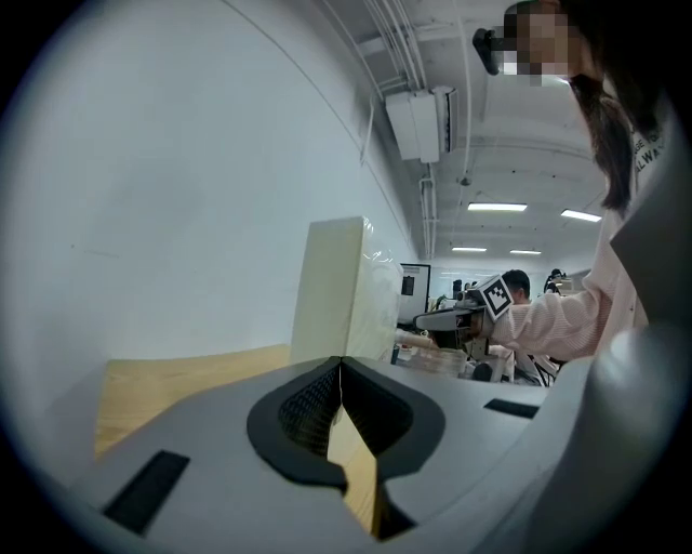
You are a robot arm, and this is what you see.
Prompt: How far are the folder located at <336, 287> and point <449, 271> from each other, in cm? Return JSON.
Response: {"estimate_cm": 554}

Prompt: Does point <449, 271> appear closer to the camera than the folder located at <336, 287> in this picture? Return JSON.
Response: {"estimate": false}

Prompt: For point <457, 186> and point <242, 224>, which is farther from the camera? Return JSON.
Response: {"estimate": "point <457, 186>"}

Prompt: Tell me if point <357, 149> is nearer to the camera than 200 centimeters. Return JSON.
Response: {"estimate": true}

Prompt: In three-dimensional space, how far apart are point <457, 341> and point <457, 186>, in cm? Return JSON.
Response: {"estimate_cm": 393}

